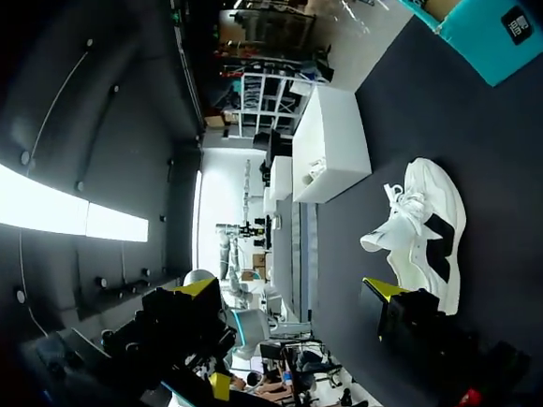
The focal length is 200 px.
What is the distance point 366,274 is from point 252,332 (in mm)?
352

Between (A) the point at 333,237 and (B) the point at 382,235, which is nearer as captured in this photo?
(B) the point at 382,235

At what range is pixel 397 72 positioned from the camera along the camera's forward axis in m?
0.332

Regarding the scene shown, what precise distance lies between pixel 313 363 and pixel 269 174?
340.3 centimetres

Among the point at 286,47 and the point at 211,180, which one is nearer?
the point at 286,47

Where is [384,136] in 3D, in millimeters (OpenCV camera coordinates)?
(284, -177, 423)

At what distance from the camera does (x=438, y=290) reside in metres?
0.182

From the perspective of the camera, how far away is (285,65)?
270.1cm

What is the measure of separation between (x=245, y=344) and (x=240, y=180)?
468.8cm

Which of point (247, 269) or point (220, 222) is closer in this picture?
point (247, 269)

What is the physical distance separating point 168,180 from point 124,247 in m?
2.370

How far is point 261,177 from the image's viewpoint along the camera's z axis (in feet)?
15.985

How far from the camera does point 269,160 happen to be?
12.457ft

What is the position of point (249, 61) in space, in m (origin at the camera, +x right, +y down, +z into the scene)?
(-0.420, -2.313, 2.584)

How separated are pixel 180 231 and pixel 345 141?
491.3 centimetres

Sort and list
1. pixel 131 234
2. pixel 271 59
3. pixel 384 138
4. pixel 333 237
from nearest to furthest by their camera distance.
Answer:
1. pixel 384 138
2. pixel 333 237
3. pixel 131 234
4. pixel 271 59

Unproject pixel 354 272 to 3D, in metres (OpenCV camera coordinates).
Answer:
(0.260, 0.221, 0.558)

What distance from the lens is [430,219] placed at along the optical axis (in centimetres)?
22.2

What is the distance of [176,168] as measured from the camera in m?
4.822

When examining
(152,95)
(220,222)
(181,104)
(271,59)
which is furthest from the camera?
(220,222)

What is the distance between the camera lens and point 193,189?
4.815 metres

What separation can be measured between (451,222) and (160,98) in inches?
179.44

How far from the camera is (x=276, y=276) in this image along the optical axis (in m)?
2.305
